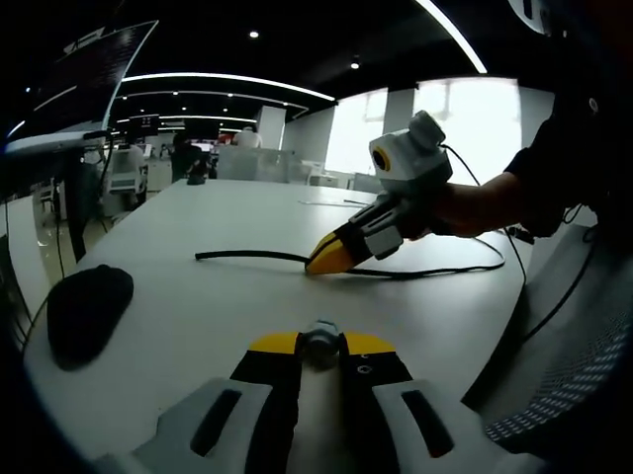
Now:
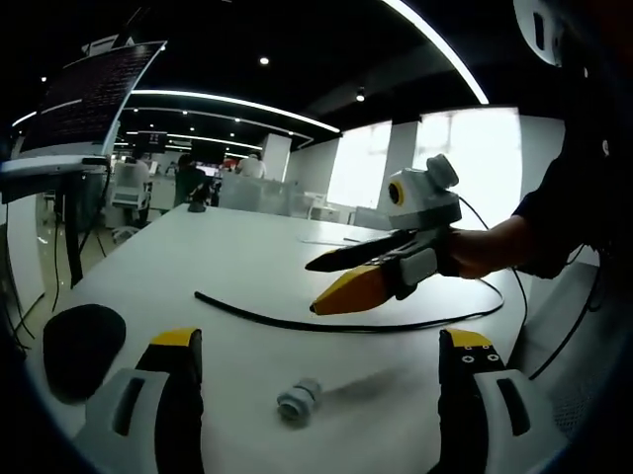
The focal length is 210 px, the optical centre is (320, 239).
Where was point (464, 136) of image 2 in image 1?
[462, 104]
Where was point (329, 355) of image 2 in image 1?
[335, 301]
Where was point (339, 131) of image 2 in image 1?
[335, 100]
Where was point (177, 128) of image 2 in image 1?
[169, 110]
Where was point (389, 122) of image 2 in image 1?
[385, 90]
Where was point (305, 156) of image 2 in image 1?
[300, 126]
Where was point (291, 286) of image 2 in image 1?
[293, 242]
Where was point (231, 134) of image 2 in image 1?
[225, 110]
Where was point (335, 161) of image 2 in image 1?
[332, 129]
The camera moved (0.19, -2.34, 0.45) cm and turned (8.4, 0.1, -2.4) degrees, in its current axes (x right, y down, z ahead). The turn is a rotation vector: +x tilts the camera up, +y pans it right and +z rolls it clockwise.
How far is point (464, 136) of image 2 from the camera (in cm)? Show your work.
In image 1: (462, 104)
Lens distortion: too large to triangulate
Depth by eye ≈ 217.8 cm
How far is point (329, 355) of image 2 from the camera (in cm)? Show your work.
In image 1: (335, 301)
Lens distortion: too large to triangulate
Depth by eye ≈ 18.0 cm
